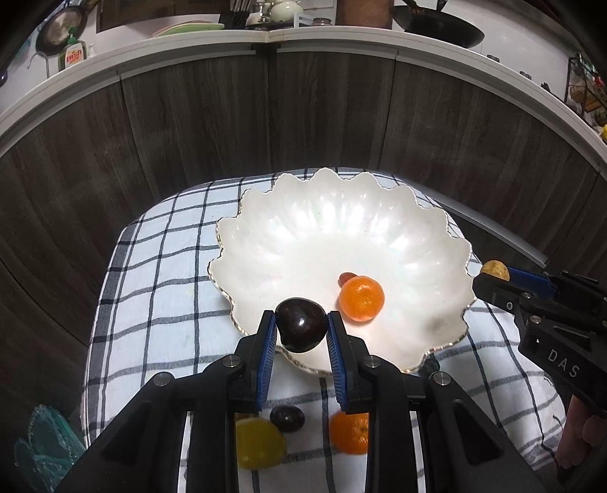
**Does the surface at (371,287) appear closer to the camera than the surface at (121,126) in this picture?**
yes

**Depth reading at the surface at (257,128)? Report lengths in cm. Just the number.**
67.0

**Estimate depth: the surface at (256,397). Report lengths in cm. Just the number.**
6.3

